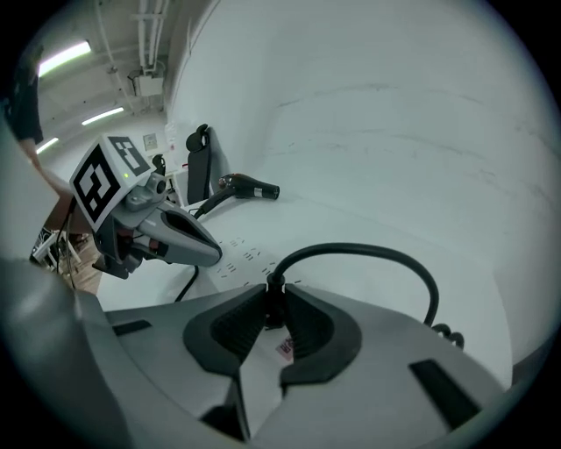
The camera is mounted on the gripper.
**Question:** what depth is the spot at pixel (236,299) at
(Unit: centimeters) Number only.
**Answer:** 7.9

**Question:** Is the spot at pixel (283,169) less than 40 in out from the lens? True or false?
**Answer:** true

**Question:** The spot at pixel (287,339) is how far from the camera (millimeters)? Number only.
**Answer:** 91

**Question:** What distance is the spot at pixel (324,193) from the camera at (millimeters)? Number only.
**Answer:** 370

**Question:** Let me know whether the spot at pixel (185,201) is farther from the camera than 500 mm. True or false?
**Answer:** true

